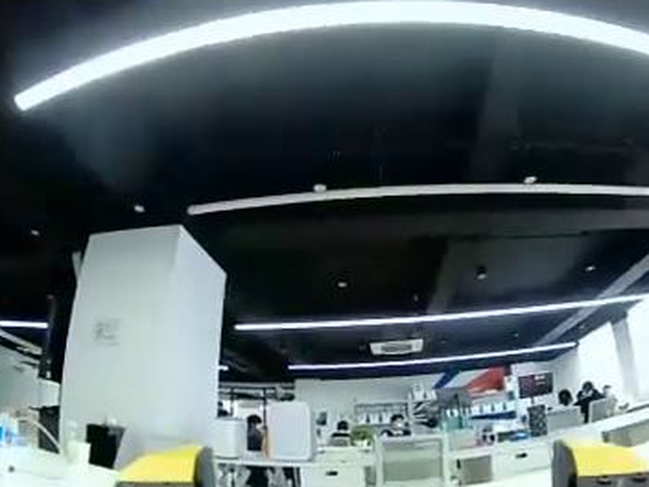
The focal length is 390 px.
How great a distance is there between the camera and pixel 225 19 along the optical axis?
5.195ft

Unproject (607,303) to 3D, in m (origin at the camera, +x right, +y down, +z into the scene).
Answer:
(3.963, 0.808, 4.379)

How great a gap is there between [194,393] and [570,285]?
4.610 meters

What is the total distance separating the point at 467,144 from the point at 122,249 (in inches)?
119.21

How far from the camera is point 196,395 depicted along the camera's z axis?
3.051 metres

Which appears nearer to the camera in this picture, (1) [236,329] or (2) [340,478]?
(2) [340,478]

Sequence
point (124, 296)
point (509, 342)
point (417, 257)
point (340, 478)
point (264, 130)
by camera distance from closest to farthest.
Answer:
point (340, 478)
point (264, 130)
point (124, 296)
point (417, 257)
point (509, 342)

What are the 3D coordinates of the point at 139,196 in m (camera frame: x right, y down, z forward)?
(-1.603, -0.415, 3.064)

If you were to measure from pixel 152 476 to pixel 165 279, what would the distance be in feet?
10.464

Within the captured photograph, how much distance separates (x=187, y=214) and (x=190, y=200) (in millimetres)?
191

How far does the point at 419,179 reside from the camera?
2961 mm

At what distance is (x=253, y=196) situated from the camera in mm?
3110

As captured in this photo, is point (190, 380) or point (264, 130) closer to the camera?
point (264, 130)

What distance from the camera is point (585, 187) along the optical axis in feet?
8.639

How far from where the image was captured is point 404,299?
4685 millimetres

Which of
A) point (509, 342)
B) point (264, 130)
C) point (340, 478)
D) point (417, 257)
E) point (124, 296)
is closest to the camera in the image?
point (340, 478)

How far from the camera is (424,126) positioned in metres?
2.519

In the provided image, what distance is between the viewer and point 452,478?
194.9cm

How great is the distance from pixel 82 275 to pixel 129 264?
0.616m

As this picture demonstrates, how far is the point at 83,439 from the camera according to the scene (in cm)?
240.3

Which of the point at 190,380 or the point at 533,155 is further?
the point at 190,380

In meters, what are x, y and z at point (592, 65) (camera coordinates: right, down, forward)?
(1.698, -1.222, 1.907)

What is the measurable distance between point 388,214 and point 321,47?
5.349ft
